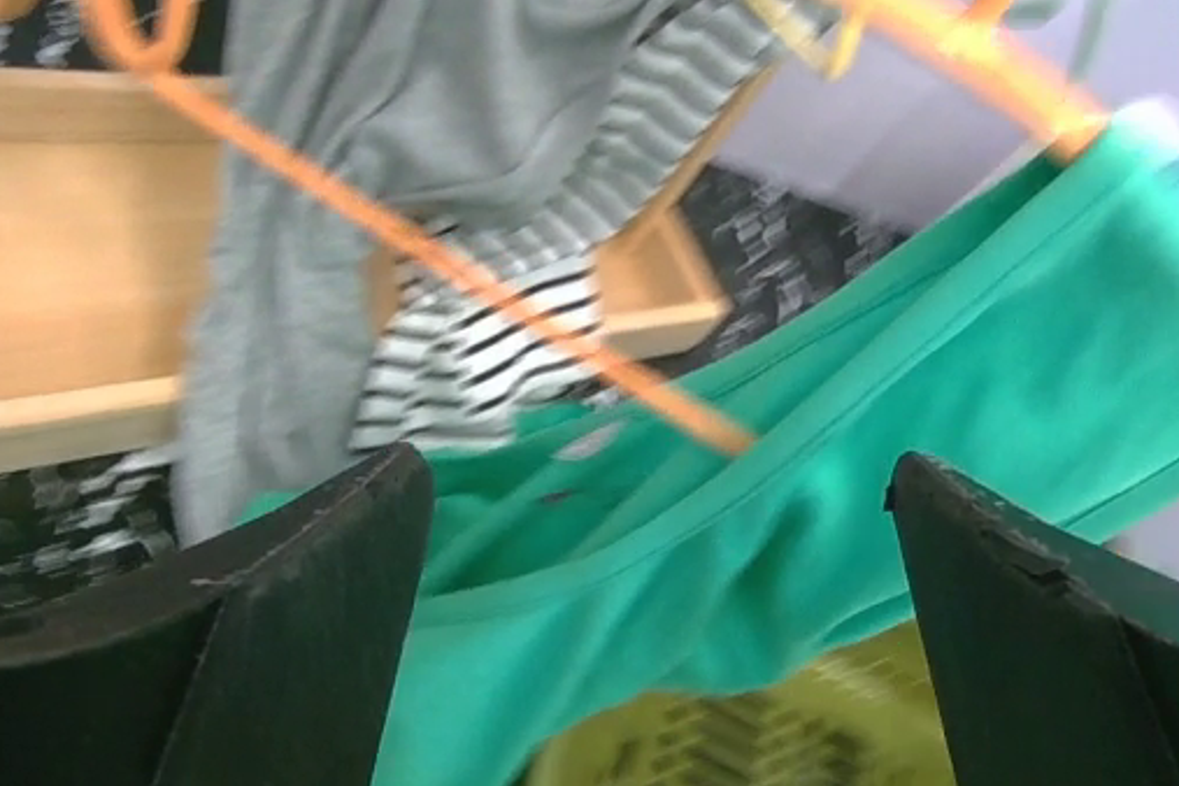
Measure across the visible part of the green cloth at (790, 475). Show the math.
Real span: about 7.9 cm
Endpoints: (732, 357), (868, 632)
Apparent span = sqrt((868 - 732)^2 + (632 - 357)^2) = 307 px
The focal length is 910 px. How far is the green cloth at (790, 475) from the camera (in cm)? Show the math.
Depth = focal length * real span / apparent span = 910 * 7.9 / 307 = 23.4 cm
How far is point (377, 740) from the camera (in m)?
0.122
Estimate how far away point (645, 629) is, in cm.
24.7
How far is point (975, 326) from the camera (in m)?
0.191
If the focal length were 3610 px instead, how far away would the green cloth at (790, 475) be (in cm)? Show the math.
Depth = focal length * real span / apparent span = 3610 * 7.9 / 307 = 92.9 cm
